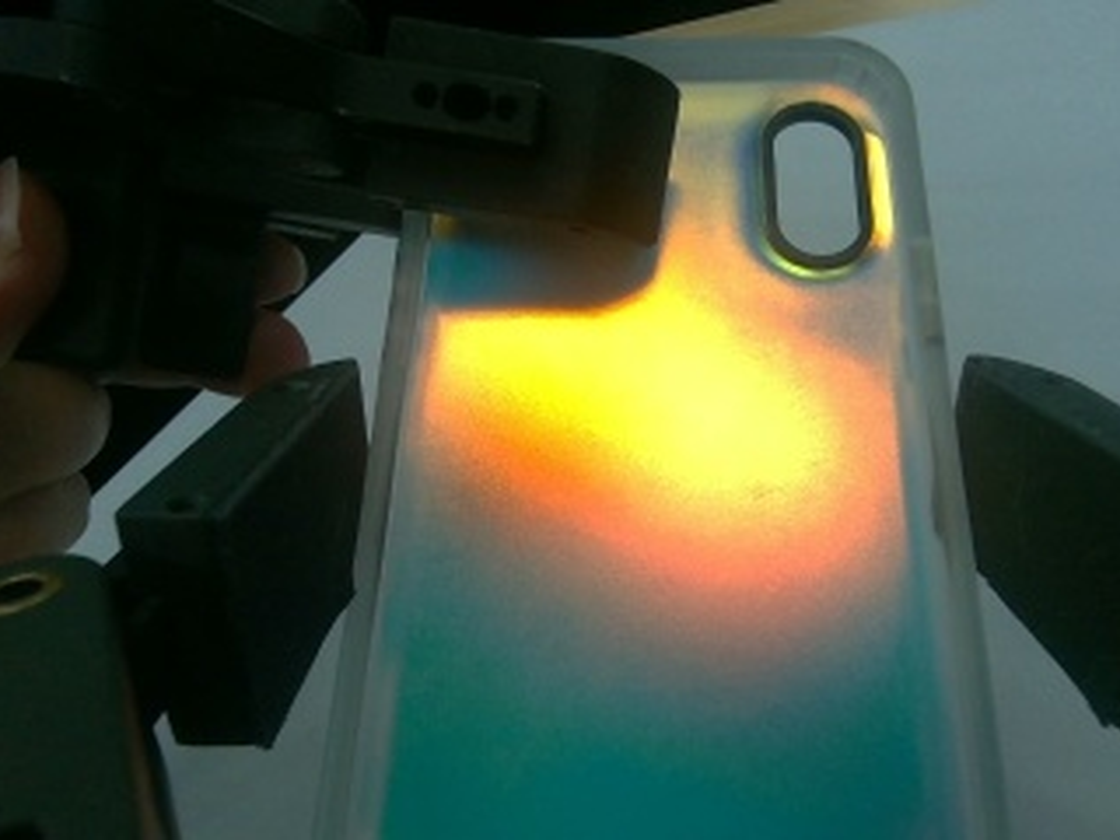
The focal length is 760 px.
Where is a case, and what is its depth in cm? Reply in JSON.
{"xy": [663, 656], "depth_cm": 7.6}
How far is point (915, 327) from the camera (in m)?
0.09
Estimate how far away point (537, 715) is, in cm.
7.4
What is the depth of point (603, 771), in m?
0.07
